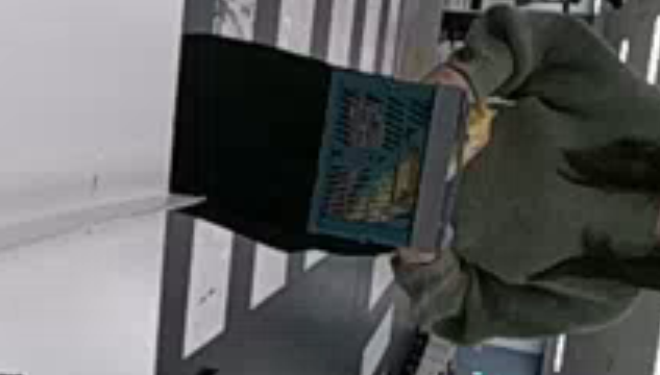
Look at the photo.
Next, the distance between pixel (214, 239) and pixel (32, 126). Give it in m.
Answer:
2.318 metres
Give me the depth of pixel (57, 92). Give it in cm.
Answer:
51.3 centimetres
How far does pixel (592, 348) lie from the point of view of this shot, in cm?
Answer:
913.6 centimetres
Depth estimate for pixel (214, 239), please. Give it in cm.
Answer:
278.3 centimetres
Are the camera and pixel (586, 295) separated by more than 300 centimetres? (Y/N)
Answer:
N
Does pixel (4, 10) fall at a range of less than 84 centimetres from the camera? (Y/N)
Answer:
Y
